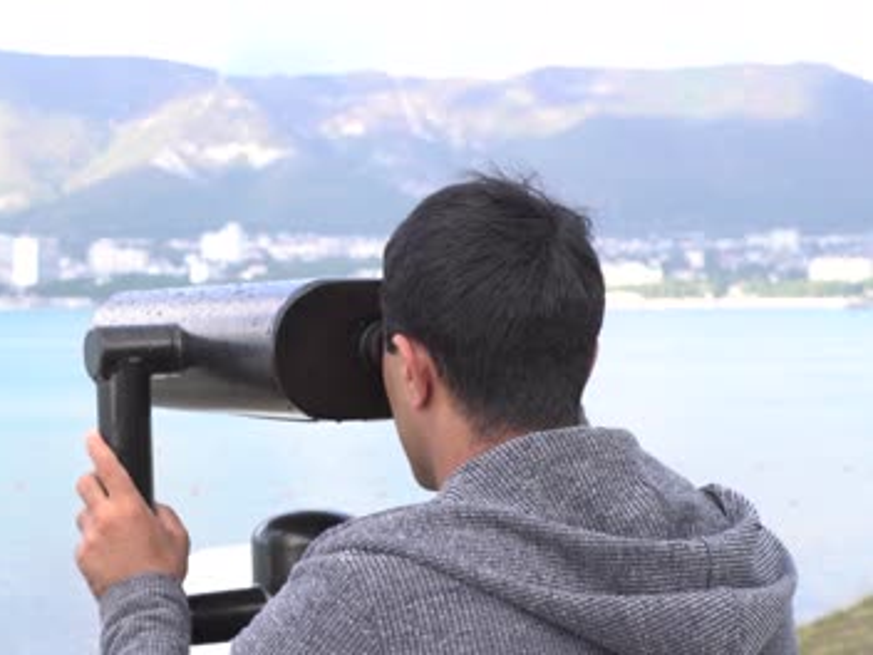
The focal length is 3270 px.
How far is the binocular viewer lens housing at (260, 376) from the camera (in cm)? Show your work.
Endpoints: (228, 284), (228, 642)
Physical size ~ 30.9 cm
Size in the image = 642 - 284 = 358 px
Depth = focal length * physical size / size in the image = 3270 * 30.9 / 358 = 282.2 cm
